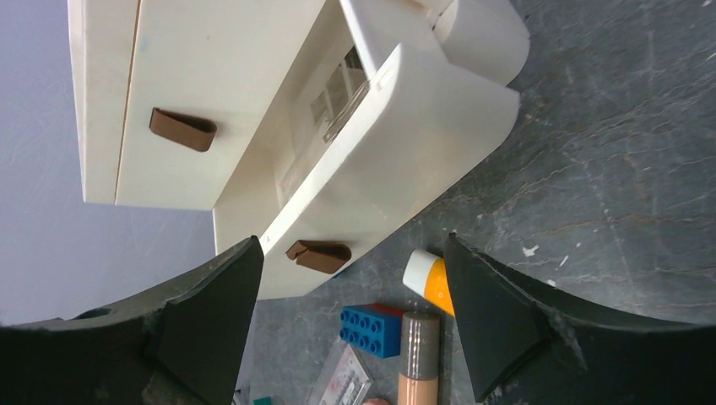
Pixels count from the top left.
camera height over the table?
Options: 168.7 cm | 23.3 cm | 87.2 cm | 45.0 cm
23.3 cm
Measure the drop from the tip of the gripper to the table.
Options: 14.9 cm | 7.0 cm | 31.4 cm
14.9 cm
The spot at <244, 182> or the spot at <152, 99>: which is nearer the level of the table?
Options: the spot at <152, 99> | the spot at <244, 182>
the spot at <244, 182>
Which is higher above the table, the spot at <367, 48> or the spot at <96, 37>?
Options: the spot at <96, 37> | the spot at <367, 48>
the spot at <96, 37>
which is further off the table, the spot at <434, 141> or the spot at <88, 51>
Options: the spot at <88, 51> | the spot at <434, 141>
the spot at <88, 51>
